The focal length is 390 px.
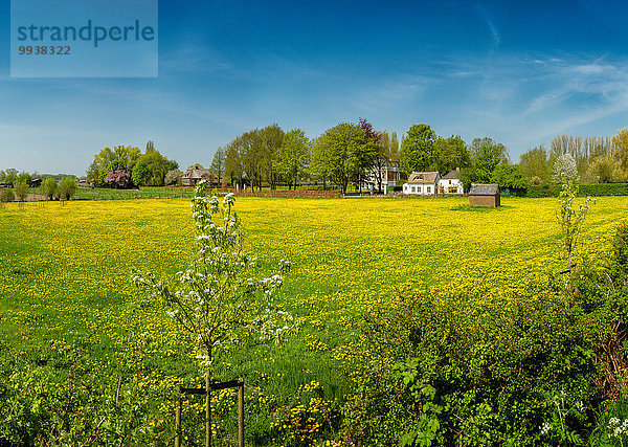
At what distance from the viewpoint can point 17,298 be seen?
539 inches

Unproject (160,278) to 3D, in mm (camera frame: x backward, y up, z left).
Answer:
(-5035, -716, 1979)

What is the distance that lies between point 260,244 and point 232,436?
722 inches

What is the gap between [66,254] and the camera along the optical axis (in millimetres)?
21703

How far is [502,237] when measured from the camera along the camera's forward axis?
26.0 meters

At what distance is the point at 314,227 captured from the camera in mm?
33406

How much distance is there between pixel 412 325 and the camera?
18.9 feet

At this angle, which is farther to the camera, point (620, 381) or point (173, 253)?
point (173, 253)

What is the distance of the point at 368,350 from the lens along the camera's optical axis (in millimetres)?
6211

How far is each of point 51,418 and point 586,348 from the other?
721 cm

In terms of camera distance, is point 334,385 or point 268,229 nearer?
point 334,385

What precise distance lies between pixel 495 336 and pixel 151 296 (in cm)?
470

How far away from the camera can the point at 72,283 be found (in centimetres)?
1585

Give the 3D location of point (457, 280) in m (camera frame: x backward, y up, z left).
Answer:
(-14.46, -2.10, -5.34)

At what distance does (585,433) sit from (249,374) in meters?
6.05

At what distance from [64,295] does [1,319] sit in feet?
8.40

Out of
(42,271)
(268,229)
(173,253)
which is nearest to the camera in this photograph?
(42,271)

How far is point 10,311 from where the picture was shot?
12.3m

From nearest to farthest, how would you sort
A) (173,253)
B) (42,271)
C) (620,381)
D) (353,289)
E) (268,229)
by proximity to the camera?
1. (620,381)
2. (353,289)
3. (42,271)
4. (173,253)
5. (268,229)

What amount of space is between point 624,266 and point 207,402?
9480mm

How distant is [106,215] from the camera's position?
4578cm

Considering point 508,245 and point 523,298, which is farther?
point 508,245

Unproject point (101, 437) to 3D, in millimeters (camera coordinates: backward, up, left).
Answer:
(-4156, -2275, 2269)
